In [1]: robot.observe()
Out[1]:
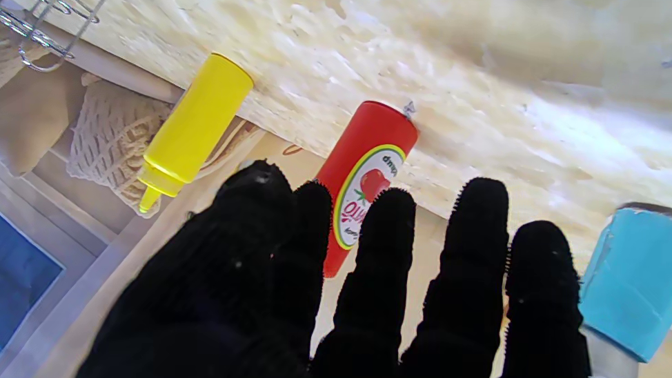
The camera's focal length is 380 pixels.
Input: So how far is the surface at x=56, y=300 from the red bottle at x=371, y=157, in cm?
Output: 51.4
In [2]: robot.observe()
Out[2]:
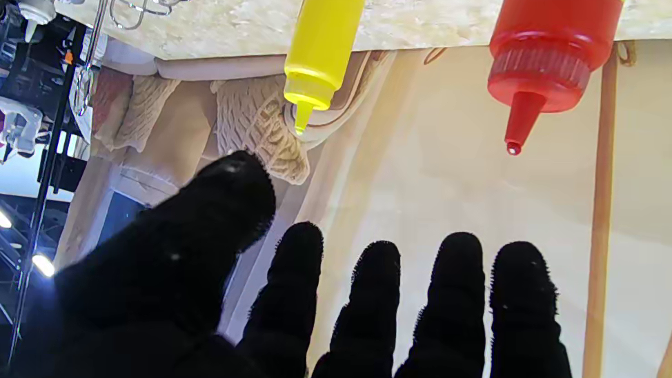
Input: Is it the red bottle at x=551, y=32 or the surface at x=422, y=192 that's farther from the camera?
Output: surface at x=422, y=192
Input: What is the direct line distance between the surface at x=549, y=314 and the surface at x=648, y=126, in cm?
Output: 32.4
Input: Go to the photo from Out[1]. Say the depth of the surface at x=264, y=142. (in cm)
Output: 54.0
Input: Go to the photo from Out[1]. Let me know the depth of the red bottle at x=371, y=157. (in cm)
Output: 24.0
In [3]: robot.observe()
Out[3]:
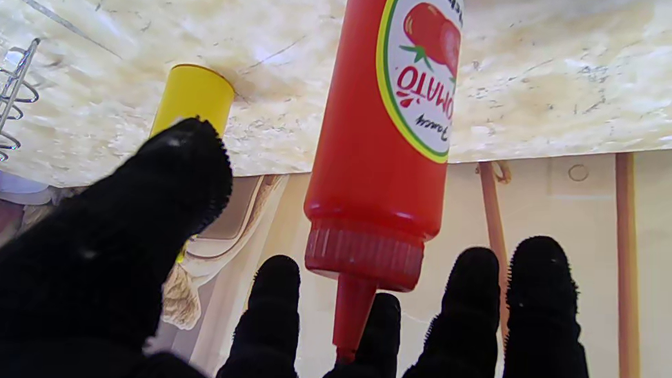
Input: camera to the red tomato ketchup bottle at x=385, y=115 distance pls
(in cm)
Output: 11.7
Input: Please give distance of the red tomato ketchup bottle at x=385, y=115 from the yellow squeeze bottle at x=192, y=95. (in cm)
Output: 18.6
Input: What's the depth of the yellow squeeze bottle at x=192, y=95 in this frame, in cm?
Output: 25.9
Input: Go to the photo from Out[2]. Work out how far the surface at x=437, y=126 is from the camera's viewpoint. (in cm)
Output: 42.5
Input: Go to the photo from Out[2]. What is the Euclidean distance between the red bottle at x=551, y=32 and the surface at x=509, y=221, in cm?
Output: 25.2
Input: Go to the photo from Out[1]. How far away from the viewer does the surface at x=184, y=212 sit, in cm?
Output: 51.4
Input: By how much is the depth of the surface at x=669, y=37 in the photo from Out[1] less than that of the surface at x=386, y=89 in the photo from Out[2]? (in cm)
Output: 36.6
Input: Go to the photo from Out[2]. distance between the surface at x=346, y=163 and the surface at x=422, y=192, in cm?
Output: 10.8
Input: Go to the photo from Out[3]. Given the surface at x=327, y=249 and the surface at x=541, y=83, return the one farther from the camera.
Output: surface at x=541, y=83
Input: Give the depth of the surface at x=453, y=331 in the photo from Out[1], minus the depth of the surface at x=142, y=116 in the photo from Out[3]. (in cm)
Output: -25.0
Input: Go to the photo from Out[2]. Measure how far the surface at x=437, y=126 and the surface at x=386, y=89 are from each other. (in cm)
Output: 8.7
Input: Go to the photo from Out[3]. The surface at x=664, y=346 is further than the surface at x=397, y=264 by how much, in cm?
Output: 14.1
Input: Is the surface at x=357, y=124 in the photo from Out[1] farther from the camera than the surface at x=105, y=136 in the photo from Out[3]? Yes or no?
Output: no
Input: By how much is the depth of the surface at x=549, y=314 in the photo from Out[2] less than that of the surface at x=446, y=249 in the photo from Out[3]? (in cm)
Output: 24.2
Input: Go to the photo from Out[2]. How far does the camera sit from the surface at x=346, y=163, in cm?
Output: 47.4
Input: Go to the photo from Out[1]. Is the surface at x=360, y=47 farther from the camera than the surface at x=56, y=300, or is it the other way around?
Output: surface at x=56, y=300
